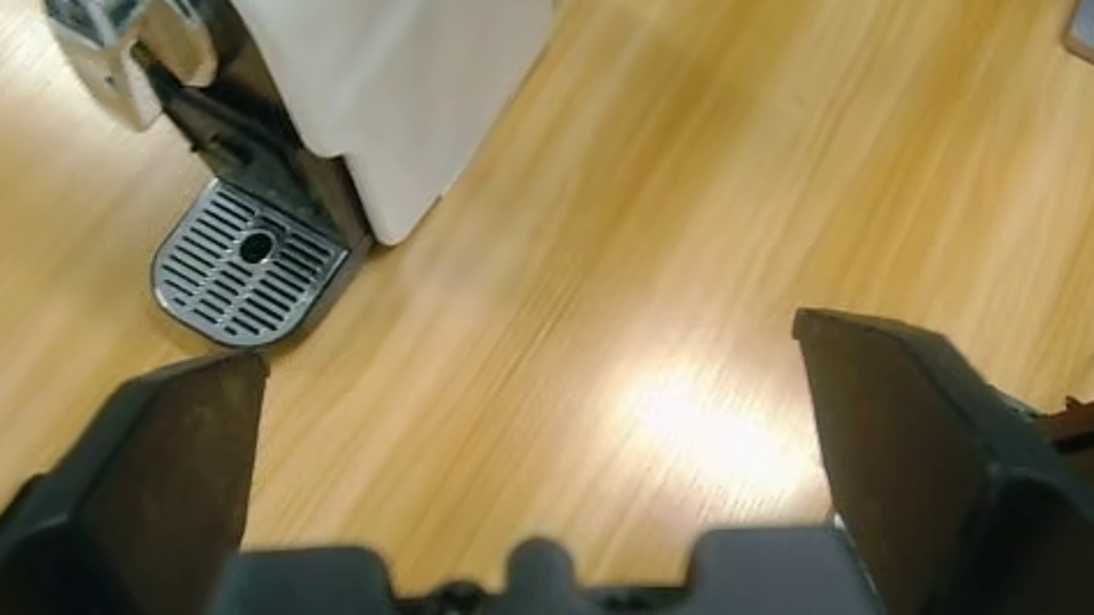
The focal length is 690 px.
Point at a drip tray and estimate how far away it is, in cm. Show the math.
Position in the image: (241, 273)
Endpoints: (175, 229), (311, 312)
Span in the image = sqrt((311 - 175)**2 + (312 - 229)**2) = 159 px
Real span ~ 8.4 cm
Distance from the camera = focal length * real span / span in the image = 690 * 8.4 / 159 = 36.5 cm
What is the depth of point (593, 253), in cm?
38.9
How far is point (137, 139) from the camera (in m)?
0.396
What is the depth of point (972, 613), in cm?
8.2
